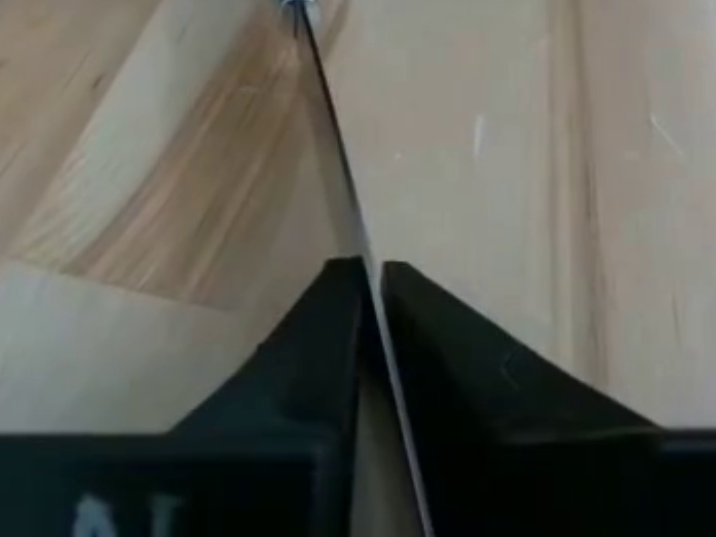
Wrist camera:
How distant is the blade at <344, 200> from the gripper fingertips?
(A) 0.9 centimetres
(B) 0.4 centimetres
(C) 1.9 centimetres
C
